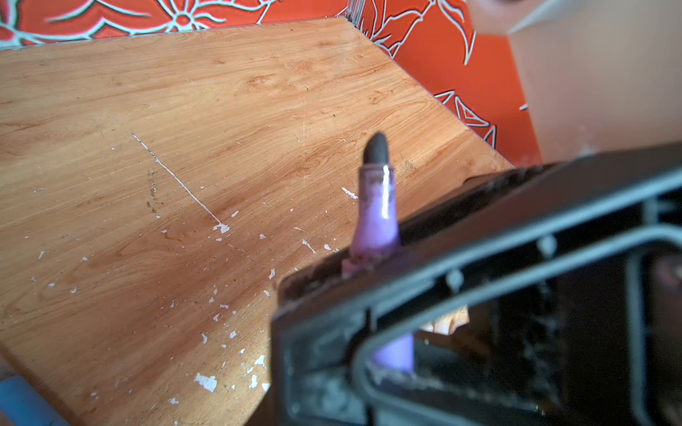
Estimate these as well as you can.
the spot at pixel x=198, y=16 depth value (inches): 18
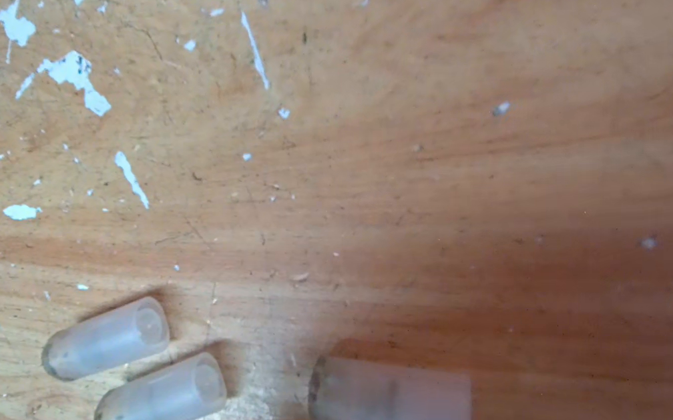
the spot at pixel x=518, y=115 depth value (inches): 4
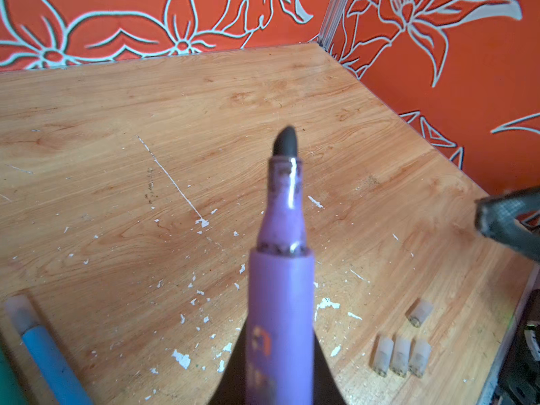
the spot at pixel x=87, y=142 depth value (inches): 13
